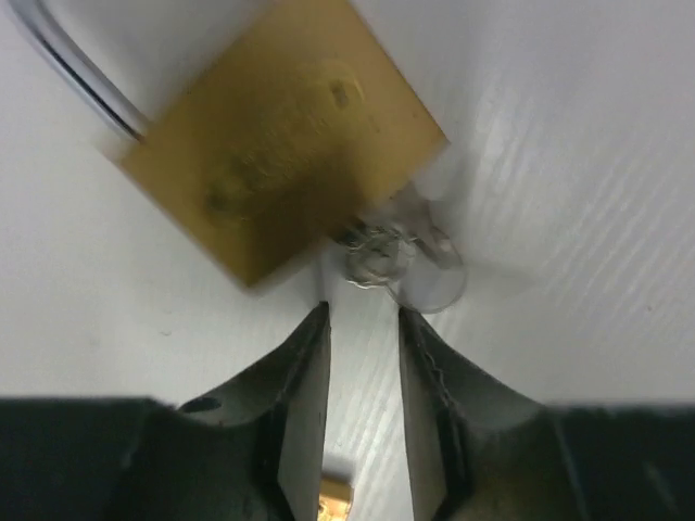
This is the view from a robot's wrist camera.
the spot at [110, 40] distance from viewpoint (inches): 4.8
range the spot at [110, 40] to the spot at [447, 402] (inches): 4.7
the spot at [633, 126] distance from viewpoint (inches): 4.6
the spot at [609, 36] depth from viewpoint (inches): 4.2
